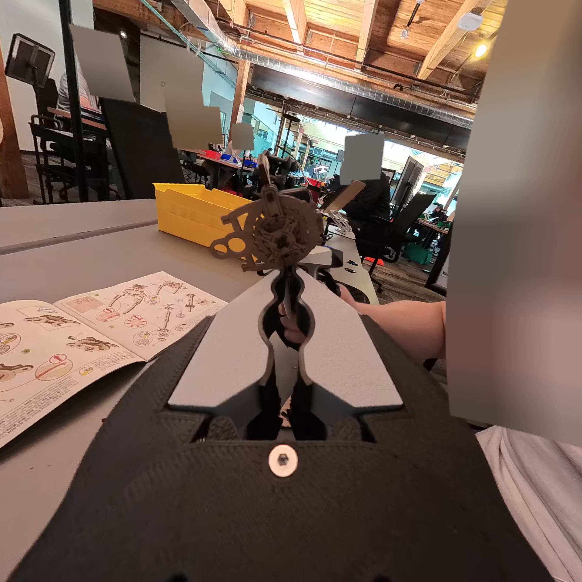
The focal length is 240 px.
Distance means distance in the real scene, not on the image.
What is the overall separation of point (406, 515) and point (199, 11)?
19.887 feet

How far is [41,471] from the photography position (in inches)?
6.01

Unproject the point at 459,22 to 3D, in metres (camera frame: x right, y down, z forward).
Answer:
(2.025, -3.222, 2.931)

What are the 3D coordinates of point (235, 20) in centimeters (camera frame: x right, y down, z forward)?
(-103.5, -500.8, 452.0)

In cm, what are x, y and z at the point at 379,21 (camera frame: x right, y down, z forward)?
(143.6, -435.6, 395.3)

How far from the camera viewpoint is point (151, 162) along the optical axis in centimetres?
97.2

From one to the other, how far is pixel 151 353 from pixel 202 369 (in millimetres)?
217

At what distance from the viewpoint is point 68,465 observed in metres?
0.158

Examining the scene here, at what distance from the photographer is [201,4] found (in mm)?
3875

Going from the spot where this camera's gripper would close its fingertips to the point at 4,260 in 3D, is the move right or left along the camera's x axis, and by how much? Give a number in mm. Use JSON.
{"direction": "left", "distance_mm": 376}

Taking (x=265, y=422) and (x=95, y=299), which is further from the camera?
(x=95, y=299)

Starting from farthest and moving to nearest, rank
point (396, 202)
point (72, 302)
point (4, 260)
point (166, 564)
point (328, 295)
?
point (396, 202), point (4, 260), point (72, 302), point (328, 295), point (166, 564)

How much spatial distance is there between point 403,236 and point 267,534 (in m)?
2.427

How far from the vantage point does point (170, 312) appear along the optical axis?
0.322m

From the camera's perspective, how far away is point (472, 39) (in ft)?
11.953

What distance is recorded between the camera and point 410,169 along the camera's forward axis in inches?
65.35

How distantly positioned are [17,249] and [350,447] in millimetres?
522

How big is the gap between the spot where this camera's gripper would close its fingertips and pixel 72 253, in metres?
0.414

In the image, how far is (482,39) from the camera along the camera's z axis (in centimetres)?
359.6

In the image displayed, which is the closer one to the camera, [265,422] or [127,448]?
[127,448]

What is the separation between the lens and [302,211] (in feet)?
0.415

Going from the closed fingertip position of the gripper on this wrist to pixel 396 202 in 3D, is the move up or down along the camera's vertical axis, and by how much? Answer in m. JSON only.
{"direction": "up", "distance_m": 0.627}

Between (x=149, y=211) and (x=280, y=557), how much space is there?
2.624ft

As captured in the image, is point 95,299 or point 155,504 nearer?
point 155,504

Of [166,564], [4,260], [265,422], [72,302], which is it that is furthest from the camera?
[4,260]

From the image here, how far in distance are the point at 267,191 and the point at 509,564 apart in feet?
0.435

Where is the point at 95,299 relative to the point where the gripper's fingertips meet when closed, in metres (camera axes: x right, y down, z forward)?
(-0.241, 0.024, 0.149)
